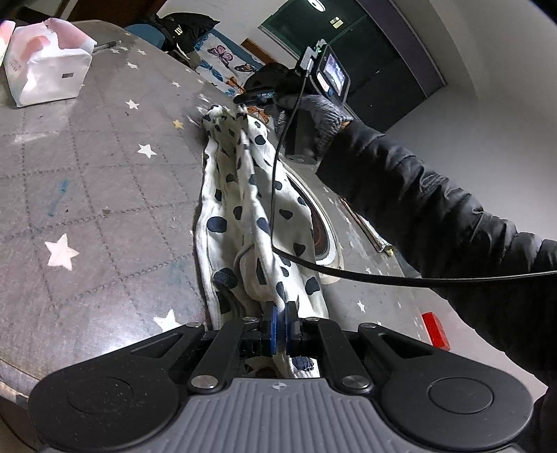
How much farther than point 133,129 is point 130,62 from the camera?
Relative to the camera, point 130,62 is deeper than point 133,129 by 7.9cm.
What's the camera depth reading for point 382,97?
Point 382,97 appears at a camera distance of 263.9cm.
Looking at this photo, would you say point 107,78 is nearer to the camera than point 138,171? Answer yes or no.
No.
